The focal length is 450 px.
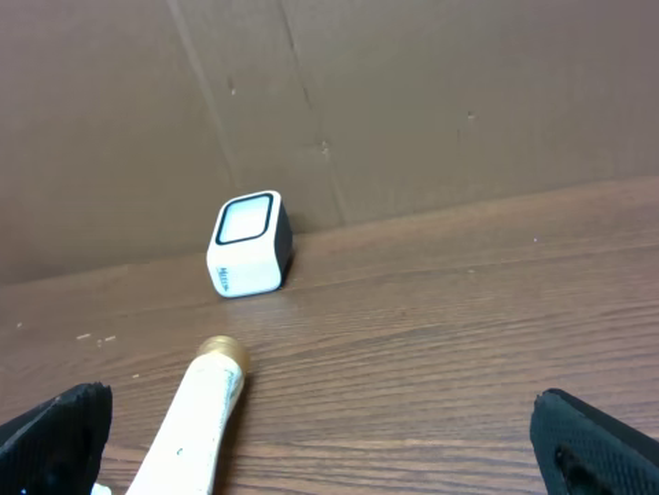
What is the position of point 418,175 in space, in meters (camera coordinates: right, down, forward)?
(0.123, -0.100, 0.622)

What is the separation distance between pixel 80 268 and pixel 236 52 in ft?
1.769

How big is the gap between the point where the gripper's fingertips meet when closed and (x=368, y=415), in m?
0.255

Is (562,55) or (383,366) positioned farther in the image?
(562,55)

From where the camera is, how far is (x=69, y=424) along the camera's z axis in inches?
3.18

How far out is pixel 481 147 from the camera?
0.586m

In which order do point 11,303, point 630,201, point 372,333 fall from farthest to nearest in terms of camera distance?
point 11,303
point 630,201
point 372,333

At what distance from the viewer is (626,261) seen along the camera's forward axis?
40.9 centimetres

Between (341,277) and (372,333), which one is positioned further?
(341,277)

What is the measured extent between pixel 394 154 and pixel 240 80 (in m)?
0.235

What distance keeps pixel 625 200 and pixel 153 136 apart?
642mm

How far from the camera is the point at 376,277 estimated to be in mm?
510

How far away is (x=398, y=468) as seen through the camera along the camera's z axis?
28.7cm

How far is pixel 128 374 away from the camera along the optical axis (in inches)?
18.48

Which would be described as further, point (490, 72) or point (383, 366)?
point (490, 72)

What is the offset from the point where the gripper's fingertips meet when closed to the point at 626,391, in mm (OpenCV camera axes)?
(195, 59, 196)

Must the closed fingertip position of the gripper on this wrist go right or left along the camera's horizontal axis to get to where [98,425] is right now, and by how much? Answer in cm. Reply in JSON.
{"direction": "left", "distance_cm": 4.6}

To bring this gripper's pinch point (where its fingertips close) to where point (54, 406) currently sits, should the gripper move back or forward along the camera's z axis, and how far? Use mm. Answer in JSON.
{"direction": "back", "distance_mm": 17}

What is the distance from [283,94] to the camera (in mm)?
606

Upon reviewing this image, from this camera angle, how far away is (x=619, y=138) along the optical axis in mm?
547

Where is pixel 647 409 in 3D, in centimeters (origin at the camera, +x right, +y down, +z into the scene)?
(19.6, 10.0, 27.6)

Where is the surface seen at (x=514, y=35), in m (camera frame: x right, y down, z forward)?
(0.215, -0.247, 0.518)

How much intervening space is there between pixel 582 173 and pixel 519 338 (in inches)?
12.69

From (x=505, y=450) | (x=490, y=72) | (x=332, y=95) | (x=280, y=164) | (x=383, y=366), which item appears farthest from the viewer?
(x=280, y=164)

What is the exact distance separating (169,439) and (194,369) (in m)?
0.067

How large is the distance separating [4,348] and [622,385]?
0.725 meters

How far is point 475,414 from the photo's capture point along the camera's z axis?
0.307 metres
